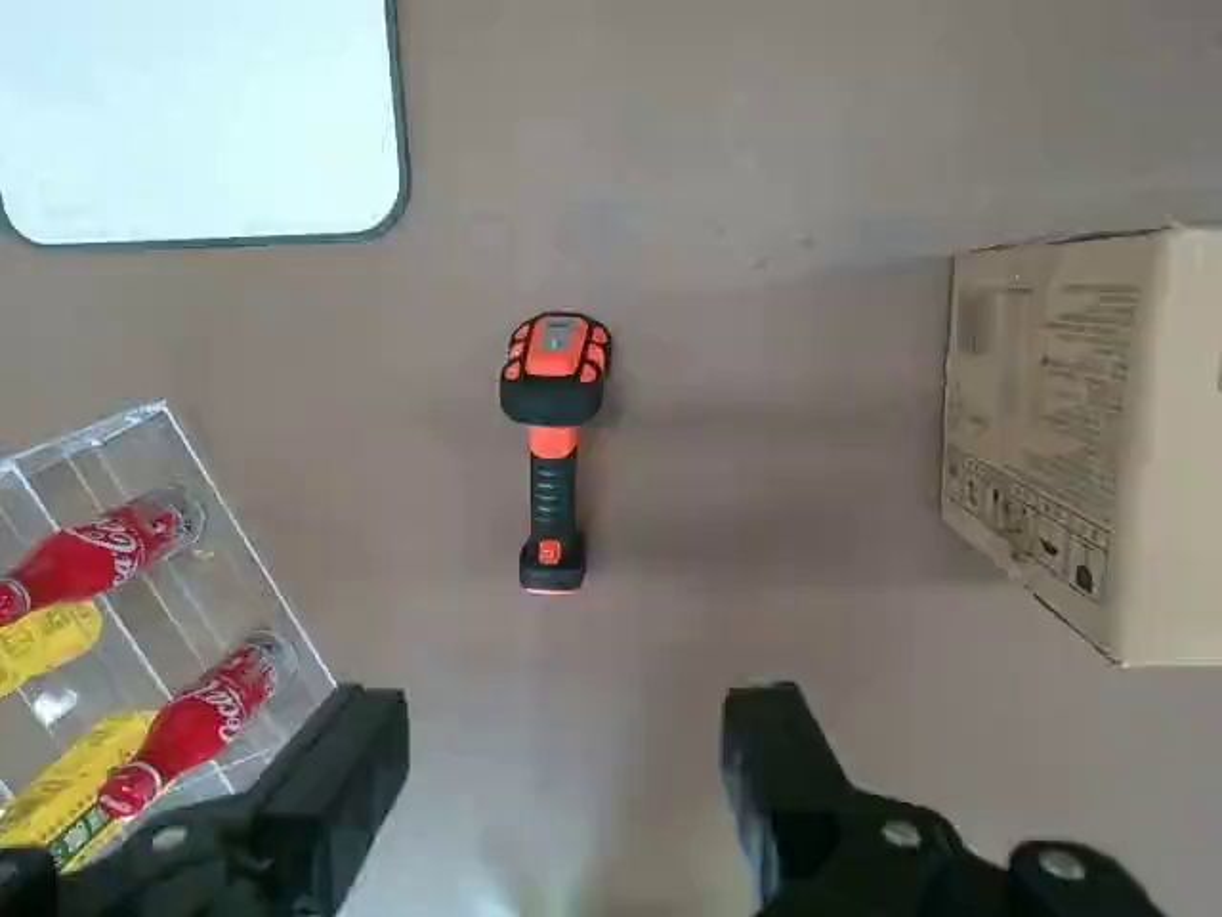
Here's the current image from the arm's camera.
In reality, the red bottles is 5.0 cm wide.
The span of the red bottles along its longest direction is 17.6 cm.
The red bottles lies at roughly 51.0 cm from the camera.
